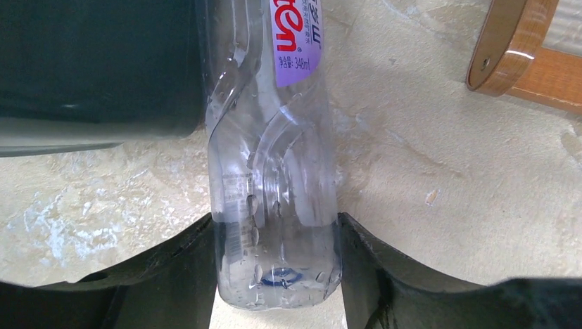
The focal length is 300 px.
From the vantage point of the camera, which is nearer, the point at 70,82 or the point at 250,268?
the point at 70,82

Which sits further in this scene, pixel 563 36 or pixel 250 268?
pixel 563 36

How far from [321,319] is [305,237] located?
2.89 inches

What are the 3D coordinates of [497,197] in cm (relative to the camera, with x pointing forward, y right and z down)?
(14.7, 10.3, 1.7)

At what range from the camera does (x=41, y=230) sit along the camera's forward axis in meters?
0.193

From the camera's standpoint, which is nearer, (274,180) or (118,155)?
(274,180)

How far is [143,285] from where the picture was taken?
67 mm

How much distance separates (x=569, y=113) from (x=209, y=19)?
0.557 feet

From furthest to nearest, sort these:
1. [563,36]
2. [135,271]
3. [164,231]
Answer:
[164,231], [563,36], [135,271]

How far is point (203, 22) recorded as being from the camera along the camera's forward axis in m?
0.123

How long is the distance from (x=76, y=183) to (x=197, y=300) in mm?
138

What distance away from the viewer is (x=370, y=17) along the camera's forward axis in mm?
158

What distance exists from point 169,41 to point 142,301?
0.092 meters

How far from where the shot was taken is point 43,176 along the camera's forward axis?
0.193m

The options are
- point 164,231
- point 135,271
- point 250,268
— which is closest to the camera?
point 135,271

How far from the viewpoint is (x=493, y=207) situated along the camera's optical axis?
0.148 meters

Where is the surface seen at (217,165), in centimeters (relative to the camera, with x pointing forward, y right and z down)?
(12.0, -2.9, 0.0)

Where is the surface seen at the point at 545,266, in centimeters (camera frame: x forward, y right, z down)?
(14.4, 12.4, 5.0)

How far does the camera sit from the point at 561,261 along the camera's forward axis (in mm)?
143

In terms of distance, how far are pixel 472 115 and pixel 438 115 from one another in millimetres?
16

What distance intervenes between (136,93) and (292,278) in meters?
0.088

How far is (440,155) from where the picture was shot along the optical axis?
15.2 cm

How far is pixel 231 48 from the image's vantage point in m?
0.115
